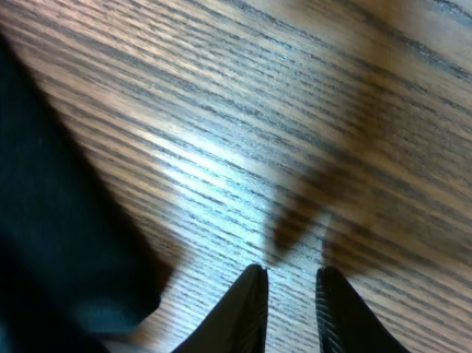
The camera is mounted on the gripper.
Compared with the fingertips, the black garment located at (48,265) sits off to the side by 8 cm left.
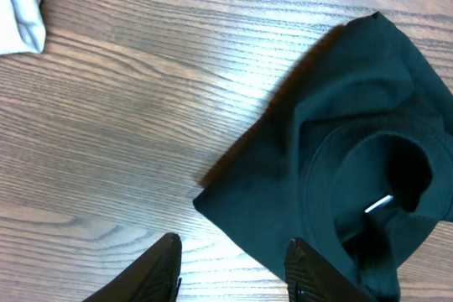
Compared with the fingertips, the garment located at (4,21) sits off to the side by 15 cm left.
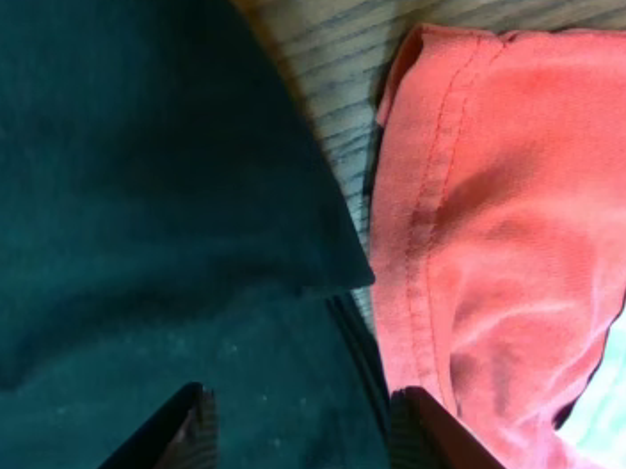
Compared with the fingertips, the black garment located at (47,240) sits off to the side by 7 cm left.
